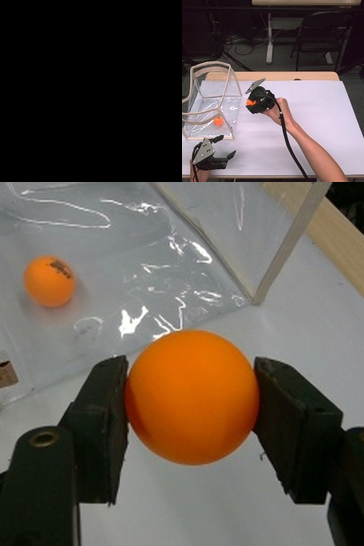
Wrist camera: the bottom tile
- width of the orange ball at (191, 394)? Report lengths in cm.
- Approximately 3.5 cm.
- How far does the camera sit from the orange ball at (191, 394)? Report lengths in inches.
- It's about 3.1 in away.
